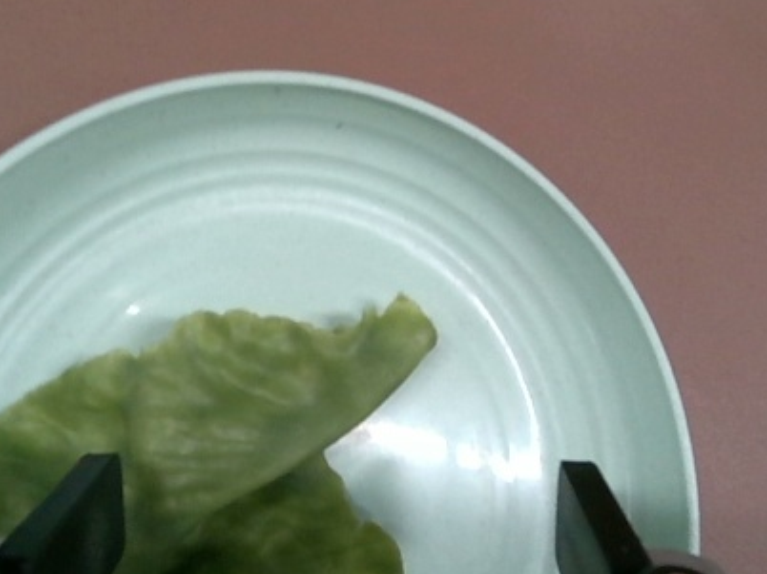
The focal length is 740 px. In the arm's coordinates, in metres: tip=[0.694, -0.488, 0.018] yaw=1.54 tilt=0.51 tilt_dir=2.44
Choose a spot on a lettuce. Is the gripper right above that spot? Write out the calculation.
Lettuce: pixel (212, 483)
Spot straight below the gripper: (338, 494)
Error right in the picture ~ -0.028 m
Error up in the picture ~ 0.003 m
Picture right, in the arm's axes = (cos(yaw), sin(yaw)) = (cos(1.54), sin(1.54)) = (0.031, 1.000)
Picture up, in the arm's axes = (-sin(yaw), cos(yaw)) = (-1.000, 0.031)
Move = error right * picture right + error up * picture up = -0.028 * (0.031, 1.000) + 0.003 * (-1.000, 0.031) = (-0.004, -0.028) m
Target = tip + move = (0.694, -0.488) + (-0.004, -0.028) = (0.690, -0.516) m
Distance to move = sqrt((-0.004)**2 + (-0.028)**2) = 0.028 m
Lined up (within 0.02 m)? 0.028 >= 0.02, so no
